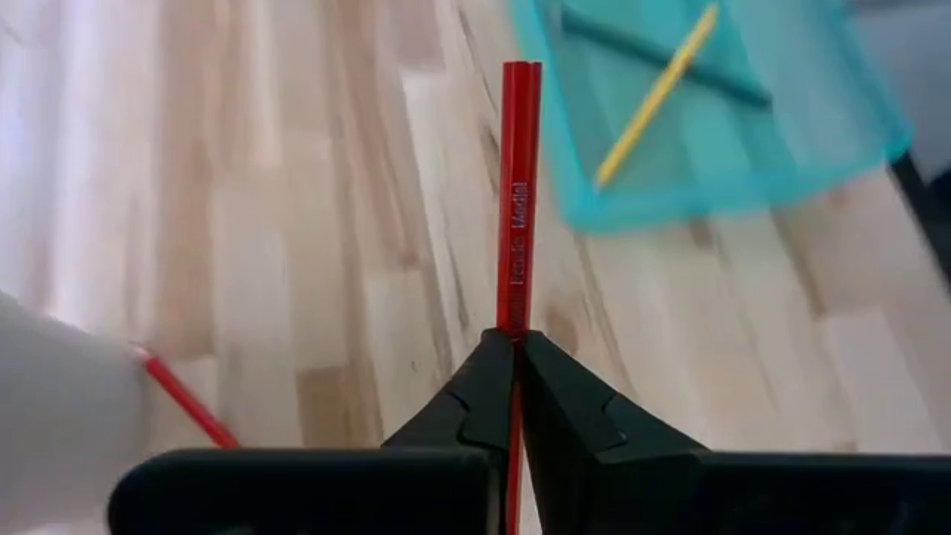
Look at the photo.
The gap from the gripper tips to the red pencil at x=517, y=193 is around 0.037m.
